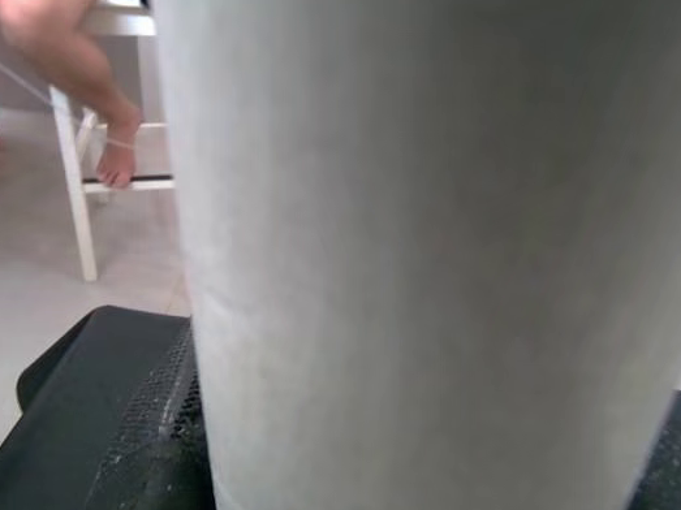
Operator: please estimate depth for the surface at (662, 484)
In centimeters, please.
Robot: 6.6 cm.
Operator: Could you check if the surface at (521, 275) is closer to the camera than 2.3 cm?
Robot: No.
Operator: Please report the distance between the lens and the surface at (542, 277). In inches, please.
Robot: 1.9 in.
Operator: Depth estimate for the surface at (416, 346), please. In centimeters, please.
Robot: 5.1 cm.
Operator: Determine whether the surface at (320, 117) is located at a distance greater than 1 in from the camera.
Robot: Yes.
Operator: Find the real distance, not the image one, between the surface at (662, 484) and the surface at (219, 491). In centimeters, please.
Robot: 5.3 cm.
